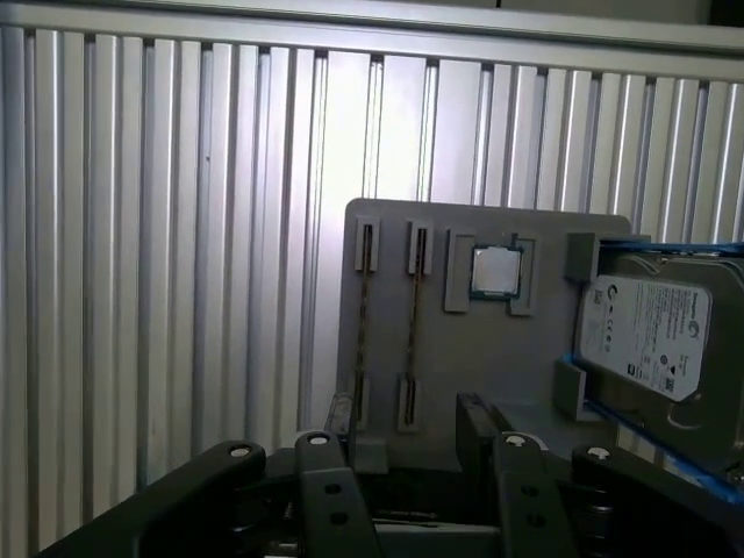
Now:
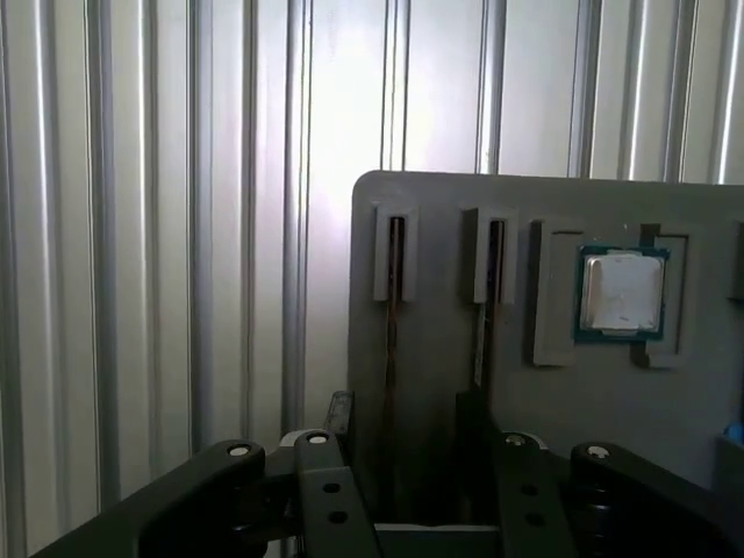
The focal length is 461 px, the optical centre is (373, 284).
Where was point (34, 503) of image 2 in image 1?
[153, 385]
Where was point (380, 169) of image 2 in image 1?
[361, 197]
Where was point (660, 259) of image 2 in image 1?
[518, 253]
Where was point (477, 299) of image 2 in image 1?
[410, 271]
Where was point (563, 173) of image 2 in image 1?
[467, 201]
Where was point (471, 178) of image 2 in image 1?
[412, 203]
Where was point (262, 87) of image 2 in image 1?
[295, 148]
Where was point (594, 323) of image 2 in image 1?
[479, 287]
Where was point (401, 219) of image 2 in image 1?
[370, 226]
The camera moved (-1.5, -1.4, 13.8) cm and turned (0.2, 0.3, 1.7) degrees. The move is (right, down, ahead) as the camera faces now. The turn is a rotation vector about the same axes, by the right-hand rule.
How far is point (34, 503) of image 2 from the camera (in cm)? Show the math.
In image 1: (153, 385)
Lens distortion: small
Without the rotation = (153, 385) rotated by (-0.2, -0.3, -1.7) degrees = (153, 393)
Parallax in x = 153 - 34 = 119 px
Pixels from centre = 153 - 373 = -220 px
Depth = (focal length · move right - pixels from centre · move ahead) / parallax = (461 · (-1.5) - (-220) · 13.8) / 119 = (-691.5 - (-3036)) / 119 = 2344.5 / 119 = 19.7 cm
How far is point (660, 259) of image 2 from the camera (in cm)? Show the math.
In image 1: (518, 253)
Lens distortion: small
Without the rotation = (518, 253) rotated by (-0.2, -0.3, -1.7) degrees = (514, 250)
Parallax in x = 514 - 660 = -146 px
Pixels from centre = 514 - 373 = 141 px
Depth = (focal length · move right - pixels from centre · move ahead) / parallax = (461 · (-1.5) - 141 · 13.8) / (-146) = (-691.5 - 1945.8) / (-146) = -2637.3 / (-146) = 18.1 cm
